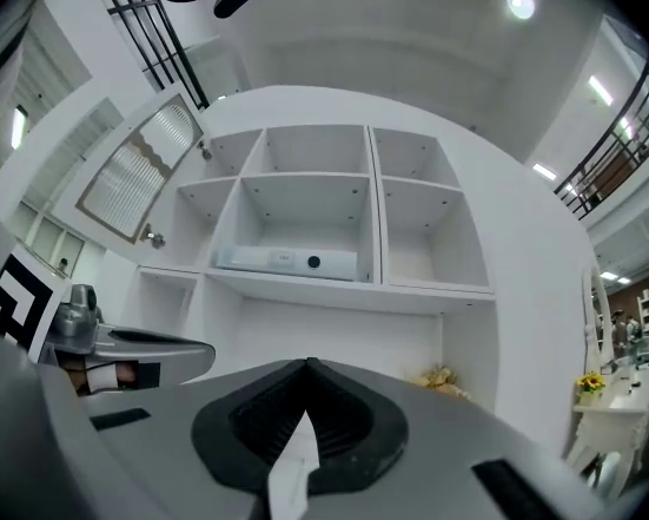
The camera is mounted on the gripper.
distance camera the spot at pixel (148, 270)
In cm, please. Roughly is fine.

38

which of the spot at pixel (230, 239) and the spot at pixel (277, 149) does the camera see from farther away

spot at pixel (277, 149)

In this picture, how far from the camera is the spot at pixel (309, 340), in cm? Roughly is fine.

51

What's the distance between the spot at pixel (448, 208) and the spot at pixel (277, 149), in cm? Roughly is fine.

71

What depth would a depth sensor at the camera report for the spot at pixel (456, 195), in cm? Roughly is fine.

47

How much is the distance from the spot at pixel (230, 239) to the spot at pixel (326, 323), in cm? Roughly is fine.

38

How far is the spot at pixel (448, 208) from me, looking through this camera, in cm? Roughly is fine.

52

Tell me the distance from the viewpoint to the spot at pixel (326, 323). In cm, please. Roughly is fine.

53

